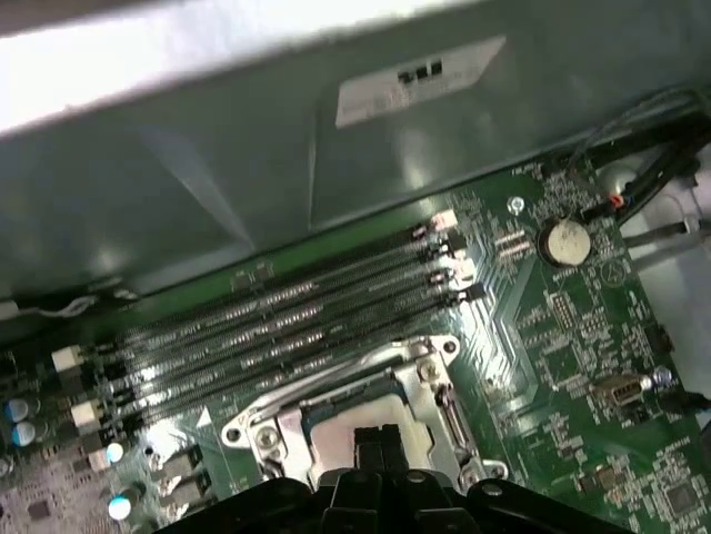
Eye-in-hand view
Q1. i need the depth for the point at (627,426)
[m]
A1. 0.192 meters

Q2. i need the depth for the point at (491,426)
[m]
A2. 0.185 meters

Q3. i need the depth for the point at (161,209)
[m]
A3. 0.091 meters

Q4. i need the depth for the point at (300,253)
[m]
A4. 0.181 meters

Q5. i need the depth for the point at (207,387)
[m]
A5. 0.173 meters

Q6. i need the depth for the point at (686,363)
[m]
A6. 0.213 meters

